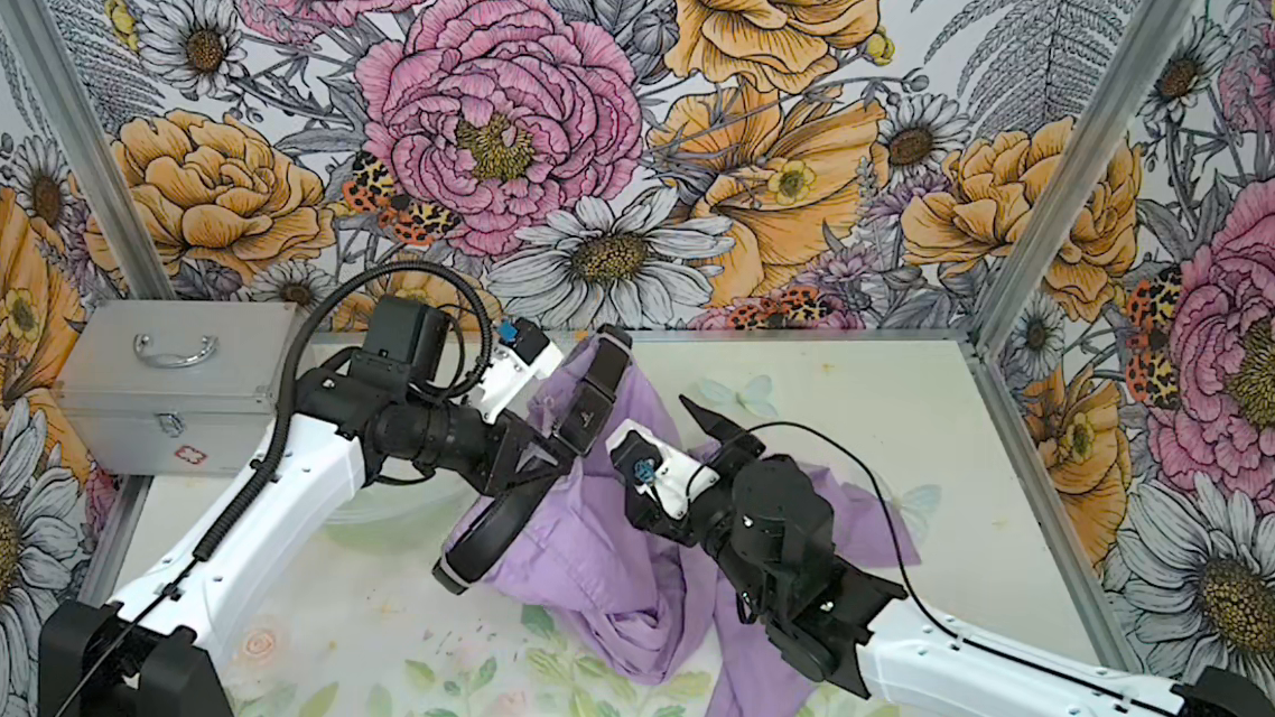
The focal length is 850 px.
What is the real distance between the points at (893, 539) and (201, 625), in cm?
45.7
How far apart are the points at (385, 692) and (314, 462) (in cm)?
43.4
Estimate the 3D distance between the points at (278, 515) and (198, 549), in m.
0.052
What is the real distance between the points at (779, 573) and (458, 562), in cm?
29.6
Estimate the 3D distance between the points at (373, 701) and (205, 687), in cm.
48.2
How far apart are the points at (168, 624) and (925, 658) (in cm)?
46.3
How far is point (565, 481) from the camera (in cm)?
78.7
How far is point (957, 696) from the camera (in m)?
0.543
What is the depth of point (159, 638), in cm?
45.8
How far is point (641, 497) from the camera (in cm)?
75.7
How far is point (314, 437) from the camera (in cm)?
57.4
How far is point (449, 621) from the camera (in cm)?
94.4
